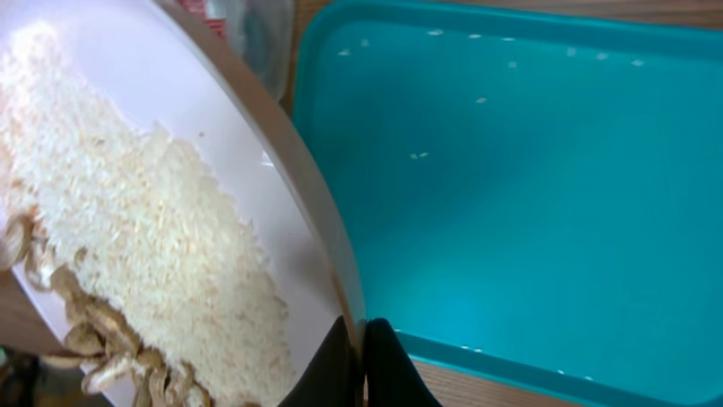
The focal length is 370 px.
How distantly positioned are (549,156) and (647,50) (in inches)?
3.63

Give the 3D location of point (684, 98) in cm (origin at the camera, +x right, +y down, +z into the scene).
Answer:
(22.6, -7.4, 25.5)

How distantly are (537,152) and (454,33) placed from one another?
0.111 m

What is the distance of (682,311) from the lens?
0.962 feet

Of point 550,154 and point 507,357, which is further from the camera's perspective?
point 507,357

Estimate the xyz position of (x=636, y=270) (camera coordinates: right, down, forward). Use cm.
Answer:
(22.1, 5.3, 29.3)

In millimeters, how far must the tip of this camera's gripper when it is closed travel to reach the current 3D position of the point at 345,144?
240

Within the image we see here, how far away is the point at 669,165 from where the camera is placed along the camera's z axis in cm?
26.8

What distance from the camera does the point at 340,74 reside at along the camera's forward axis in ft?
0.994

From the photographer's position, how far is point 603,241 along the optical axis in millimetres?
292

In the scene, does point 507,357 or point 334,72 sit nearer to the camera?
point 334,72

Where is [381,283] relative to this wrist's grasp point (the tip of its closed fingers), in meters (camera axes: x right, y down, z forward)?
(0.018, 0.040, 0.249)

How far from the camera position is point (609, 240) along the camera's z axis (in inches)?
11.47

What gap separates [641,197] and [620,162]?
32 mm

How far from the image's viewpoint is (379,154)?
0.314 metres

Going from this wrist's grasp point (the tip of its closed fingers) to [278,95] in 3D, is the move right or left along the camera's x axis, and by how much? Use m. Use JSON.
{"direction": "left", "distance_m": 0.072}

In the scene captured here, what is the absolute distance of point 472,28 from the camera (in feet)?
0.883

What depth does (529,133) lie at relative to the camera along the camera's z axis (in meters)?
0.283

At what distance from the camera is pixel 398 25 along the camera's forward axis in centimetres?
28.2

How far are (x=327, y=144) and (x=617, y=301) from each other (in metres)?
0.278

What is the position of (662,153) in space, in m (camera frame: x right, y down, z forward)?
(0.220, -0.038, 0.267)

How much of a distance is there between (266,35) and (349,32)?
0.072 meters

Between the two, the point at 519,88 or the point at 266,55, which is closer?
the point at 519,88

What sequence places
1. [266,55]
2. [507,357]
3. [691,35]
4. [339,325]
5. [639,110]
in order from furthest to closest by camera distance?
[507,357]
[266,55]
[639,110]
[691,35]
[339,325]

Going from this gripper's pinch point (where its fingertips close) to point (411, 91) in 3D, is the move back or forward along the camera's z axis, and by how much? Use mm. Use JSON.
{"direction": "forward", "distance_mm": 199}

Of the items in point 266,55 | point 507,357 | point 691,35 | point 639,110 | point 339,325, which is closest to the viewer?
point 339,325

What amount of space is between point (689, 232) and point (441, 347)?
22.1 centimetres
